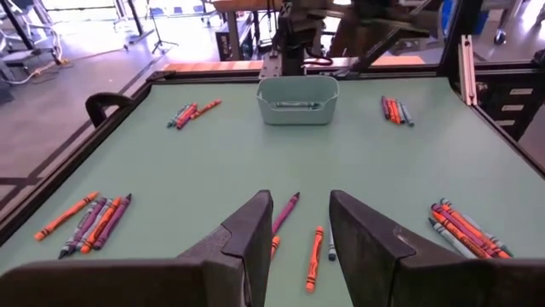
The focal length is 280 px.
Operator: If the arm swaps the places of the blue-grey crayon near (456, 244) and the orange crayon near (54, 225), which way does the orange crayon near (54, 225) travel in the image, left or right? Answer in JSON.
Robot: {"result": "right"}
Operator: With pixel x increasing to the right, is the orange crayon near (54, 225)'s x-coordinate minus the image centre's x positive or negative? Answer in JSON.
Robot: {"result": "negative"}
